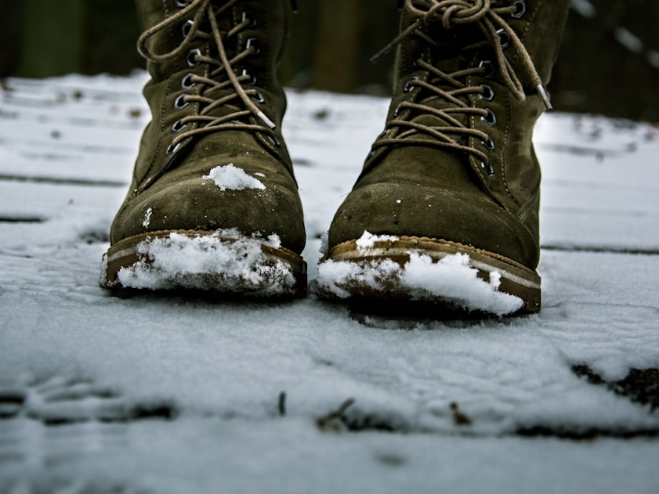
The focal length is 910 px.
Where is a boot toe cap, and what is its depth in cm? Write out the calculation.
Location: (433, 218)
Edge pixels: (341, 206), (537, 239)
Span in the image = √((537 - 341)² + (239 - 206)²) = 199 px
Real span ≈ 9.7 cm
Distance from the camera = focal length × real span / span in the image = 910 × 9.7 / 199 = 44.4 cm
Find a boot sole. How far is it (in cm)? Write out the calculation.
Location: (399, 290)
Edge pixels: (319, 266), (540, 285)
Span in the image = √((540 - 319)² + (285 - 266)²) = 222 px
Real span ≈ 10.3 cm
Distance from the camera = focal length × real span / span in the image = 910 × 10.3 / 222 = 42.2 cm
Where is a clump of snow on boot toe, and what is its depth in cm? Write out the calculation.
Location: (422, 281)
Edge pixels: (319, 268), (521, 300)
Span in the image = √((521 - 319)² + (300 - 268)²) = 205 px
Real span ≈ 9.4 cm
Distance from the camera = focal length × real span / span in the image = 910 × 9.4 / 205 = 41.7 cm
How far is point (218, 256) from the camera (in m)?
0.42
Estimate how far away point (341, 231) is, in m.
0.45
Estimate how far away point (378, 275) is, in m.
0.42
